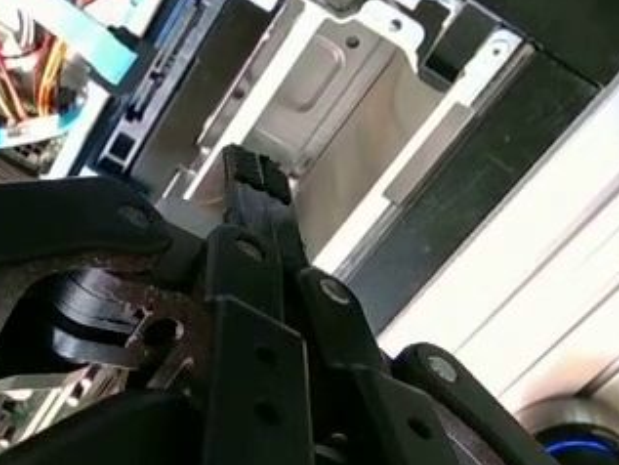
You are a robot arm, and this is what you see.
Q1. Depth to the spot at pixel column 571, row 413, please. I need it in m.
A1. ~0.454 m

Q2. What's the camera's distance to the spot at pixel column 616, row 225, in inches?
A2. ~16.2 in

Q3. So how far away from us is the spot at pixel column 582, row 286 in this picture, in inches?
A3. ~16.9 in

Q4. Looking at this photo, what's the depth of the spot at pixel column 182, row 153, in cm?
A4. ~22.0 cm

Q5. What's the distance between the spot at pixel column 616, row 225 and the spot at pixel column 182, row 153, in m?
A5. ~0.269 m

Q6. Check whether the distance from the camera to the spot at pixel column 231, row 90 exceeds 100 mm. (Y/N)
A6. Y

